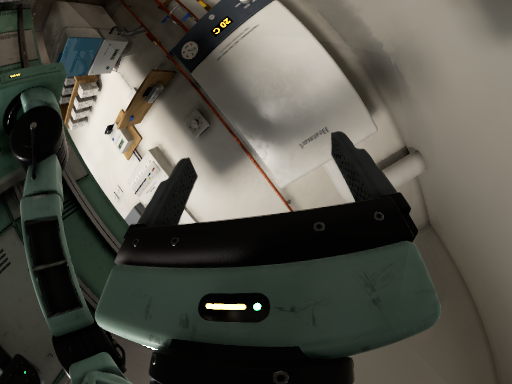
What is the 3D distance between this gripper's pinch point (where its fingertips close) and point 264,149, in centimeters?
55.2

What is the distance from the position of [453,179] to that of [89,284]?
3.462ft

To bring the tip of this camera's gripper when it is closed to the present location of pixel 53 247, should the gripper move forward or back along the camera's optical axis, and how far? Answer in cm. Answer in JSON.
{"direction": "forward", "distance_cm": 3.3}

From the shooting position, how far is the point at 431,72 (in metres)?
0.269

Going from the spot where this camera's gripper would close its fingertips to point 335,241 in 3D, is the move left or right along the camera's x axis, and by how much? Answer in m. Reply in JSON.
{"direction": "right", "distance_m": 0.020}

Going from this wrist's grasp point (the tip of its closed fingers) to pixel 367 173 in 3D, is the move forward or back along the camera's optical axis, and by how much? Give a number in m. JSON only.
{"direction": "back", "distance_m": 0.059}

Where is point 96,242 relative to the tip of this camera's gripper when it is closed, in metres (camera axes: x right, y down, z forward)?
(-0.394, 0.153, 0.217)

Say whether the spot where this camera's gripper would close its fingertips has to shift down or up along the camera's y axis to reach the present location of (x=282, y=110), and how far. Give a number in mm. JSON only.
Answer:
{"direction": "up", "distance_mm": 238}

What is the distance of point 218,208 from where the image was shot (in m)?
1.238

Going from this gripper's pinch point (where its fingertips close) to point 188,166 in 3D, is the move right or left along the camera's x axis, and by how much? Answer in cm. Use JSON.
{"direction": "left", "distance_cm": 5.5}

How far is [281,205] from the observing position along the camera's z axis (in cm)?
110.8

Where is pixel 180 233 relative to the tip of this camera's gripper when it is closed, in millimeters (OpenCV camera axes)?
(-31, 44, -80)

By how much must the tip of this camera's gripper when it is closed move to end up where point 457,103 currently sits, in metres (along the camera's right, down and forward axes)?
(0.434, -0.163, 0.089)

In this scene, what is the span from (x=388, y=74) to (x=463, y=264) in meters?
0.846

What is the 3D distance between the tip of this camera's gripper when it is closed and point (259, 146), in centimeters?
55.4

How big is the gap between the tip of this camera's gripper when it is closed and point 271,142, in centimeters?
54.2

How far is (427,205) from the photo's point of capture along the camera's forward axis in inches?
32.62

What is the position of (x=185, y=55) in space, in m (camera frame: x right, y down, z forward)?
(-0.266, -0.515, 0.595)

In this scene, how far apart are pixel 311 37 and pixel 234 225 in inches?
26.16

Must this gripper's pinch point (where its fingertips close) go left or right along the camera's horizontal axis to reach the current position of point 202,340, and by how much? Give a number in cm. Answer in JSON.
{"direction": "left", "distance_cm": 1.6}
